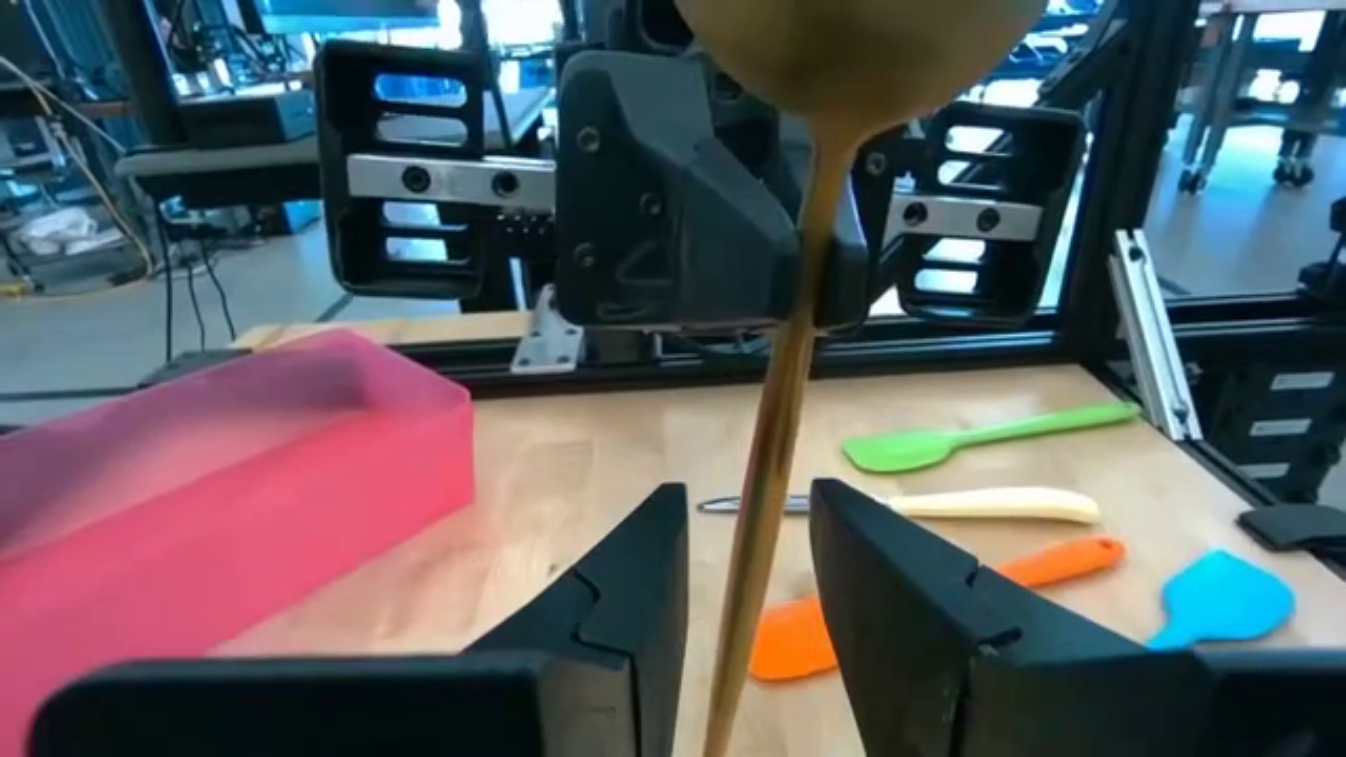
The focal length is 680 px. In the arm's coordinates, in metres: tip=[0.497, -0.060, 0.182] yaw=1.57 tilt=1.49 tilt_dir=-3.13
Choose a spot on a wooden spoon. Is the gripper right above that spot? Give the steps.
Wooden spoon: pixel (857, 64)
Where the gripper would land: (741, 503)
Error right in the picture ≈ 0.015 m
Error up in the picture ≈ 0.001 m
Picture right, in the arm's axes = (cos(yaw), sin(yaw)) = (cos(1.57), sin(1.57)) = (0.001, 1.000)
Picture up, in the arm's axes = (-sin(yaw), cos(yaw)) = (-1.000, 0.001)
Move = error right × picture right + error up × picture up = 0.015 × (0.001, 1.000) + 0.001 × (-1.000, 0.001) = (-0.001, 0.015) m
Goal = tip + move = (0.497, -0.060) + (-0.001, 0.015) = (0.496, -0.045) m
Distance to move = √((-0.001)² + 0.015²) = 0.015 m
Lined up (within 0.02 m)? 0.015 < 0.02, so yes
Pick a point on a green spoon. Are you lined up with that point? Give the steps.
Green spoon: pixel (890, 453)
Where the gripper would land: (741, 503)
Error right in the picture ≈ 0.117 m
Error up in the picture ≈ 0.293 m
Picture right, in the arm's axes = (cos(yaw), sin(yaw)) = (cos(1.57), sin(1.57)) = (0.001, 1.000)
Picture up, in the arm's axes = (-sin(yaw), cos(yaw)) = (-1.000, 0.001)
Move = error right × picture right + error up × picture up = 0.117 × (0.001, 1.000) + 0.293 × (-1.000, 0.001) = (-0.293, 0.117) m
Goal = tip + move = (0.497, -0.060) + (-0.293, 0.117) = (0.204, 0.057) m
Distance to move = √((-0.293)² + 0.117²) = 0.315 m
Lined up (within 0.02 m)? 0.315 ≥ 0.02, so no
